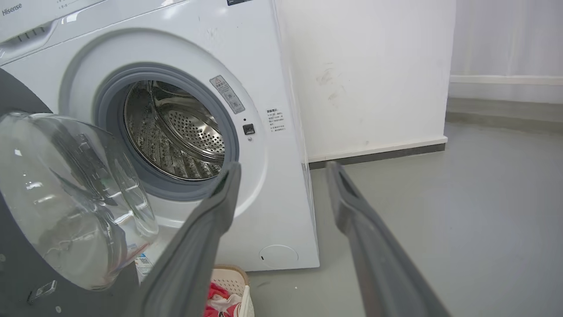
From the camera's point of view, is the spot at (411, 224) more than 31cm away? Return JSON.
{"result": true}

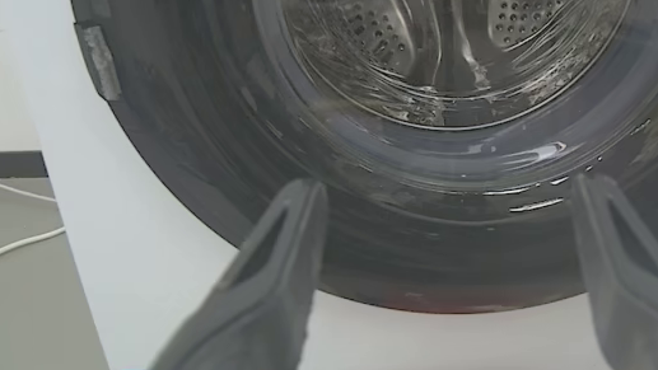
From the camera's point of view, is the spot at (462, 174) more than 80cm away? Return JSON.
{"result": false}

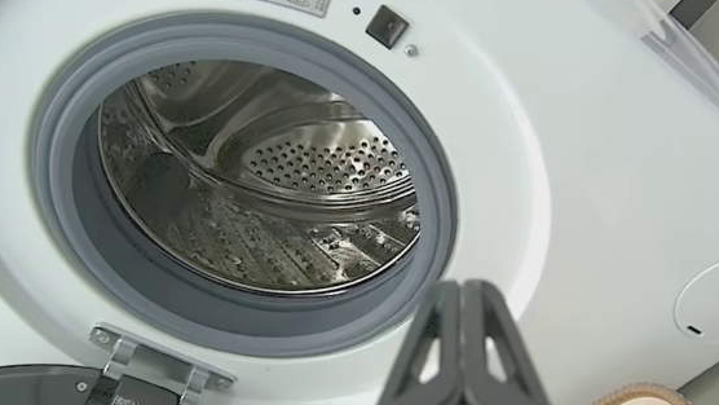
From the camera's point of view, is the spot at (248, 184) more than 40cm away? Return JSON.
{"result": true}

